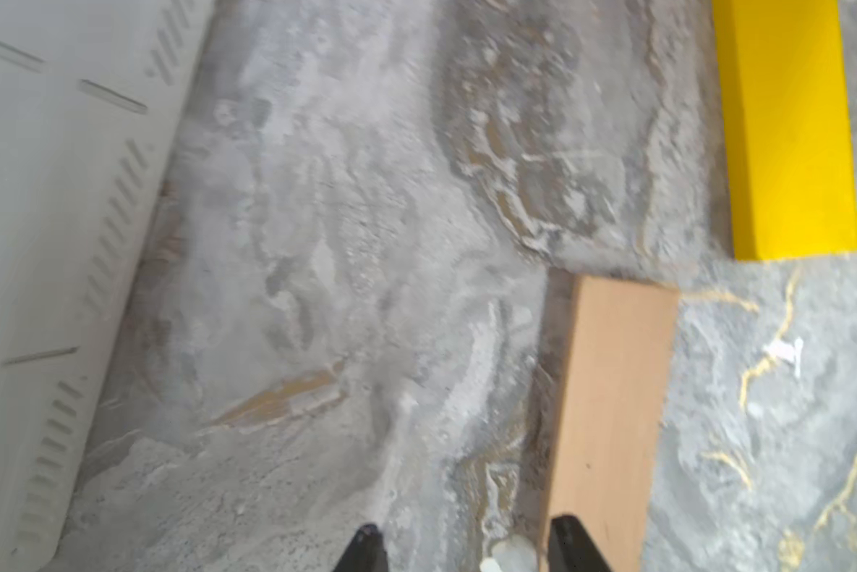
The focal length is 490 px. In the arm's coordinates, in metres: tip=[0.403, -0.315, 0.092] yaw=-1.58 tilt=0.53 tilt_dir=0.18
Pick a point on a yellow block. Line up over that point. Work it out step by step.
Yellow block: at (792, 184)
Going straight down, the gripper lands at: (492, 431)
Gap right in the picture ≈ 0.090 m
Gap up in the picture ≈ 0.074 m
Picture right, in the arm's axes = (cos(yaw), sin(yaw)) = (cos(-1.58), sin(-1.58)) = (-0.009, -1.000)
Picture up, in the arm's axes = (-sin(yaw), cos(yaw)) = (1.000, -0.009)
Move = gap right × picture right + gap up × picture up = 0.090 × (-0.009, -1.000) + 0.074 × (1.000, -0.009) = (0.073, -0.091) m
Goal = tip + move = (0.403, -0.315) + (0.073, -0.091) = (0.476, -0.406) m
Length of the move = √(0.073² + (-0.091)²) = 0.117 m
Lined up before the move (within 0.02 m)? 0.117 ≥ 0.02, so no
